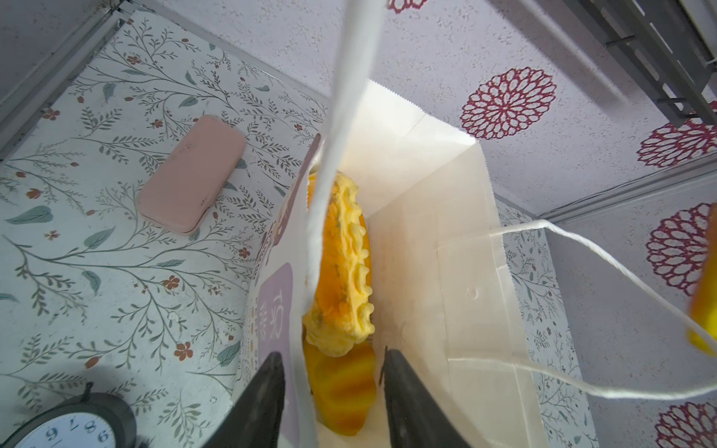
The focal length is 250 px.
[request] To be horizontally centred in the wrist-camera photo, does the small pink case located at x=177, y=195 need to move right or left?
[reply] right
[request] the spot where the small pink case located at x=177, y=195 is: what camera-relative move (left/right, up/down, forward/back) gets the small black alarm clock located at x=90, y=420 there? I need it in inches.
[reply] 0.6 to the right / 7.6 up / 3.8 forward
